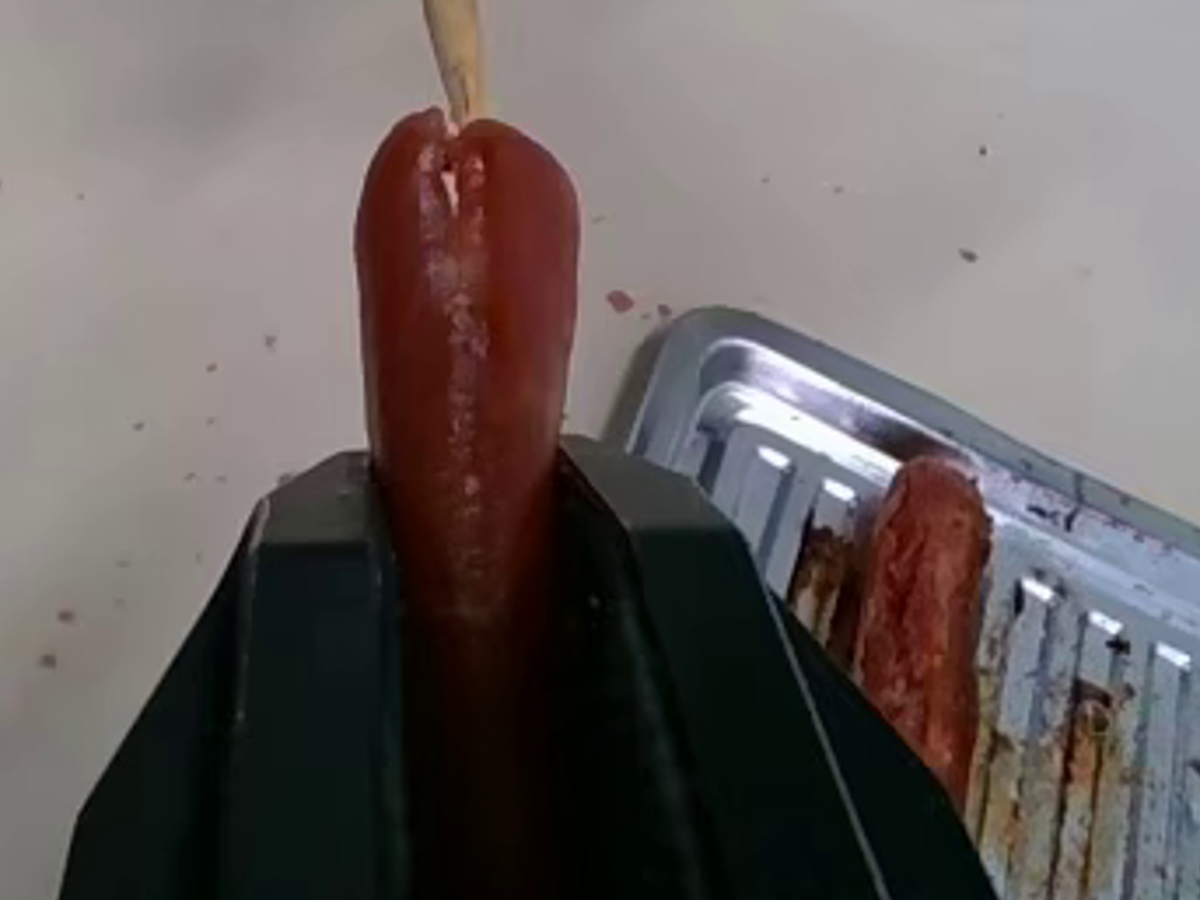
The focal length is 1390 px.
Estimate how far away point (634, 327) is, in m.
0.24
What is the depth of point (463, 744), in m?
0.08
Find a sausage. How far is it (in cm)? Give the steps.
Pixel: (928, 548)
Opposite edges: (860, 624), (975, 632)
Size in pixels = sqrt((975 - 860)^2 + (632 - 624)^2) = 115 px
Actual size ≈ 1.6 cm
Depth = focal length * actual size / size in pixels = 1390 * 1.6 / 115 = 19.3 cm
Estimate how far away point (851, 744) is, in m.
0.07
